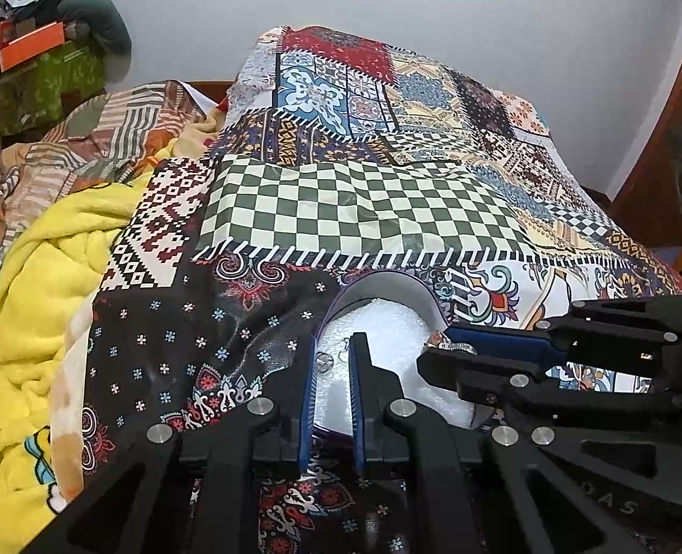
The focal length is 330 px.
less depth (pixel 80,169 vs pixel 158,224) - Pixel 158,224.
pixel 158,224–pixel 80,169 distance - 48.6 cm.
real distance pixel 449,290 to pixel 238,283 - 13.6 cm.
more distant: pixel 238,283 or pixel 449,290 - Pixel 449,290.
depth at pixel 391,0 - 97.2 cm.
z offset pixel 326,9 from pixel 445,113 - 44.7 cm.
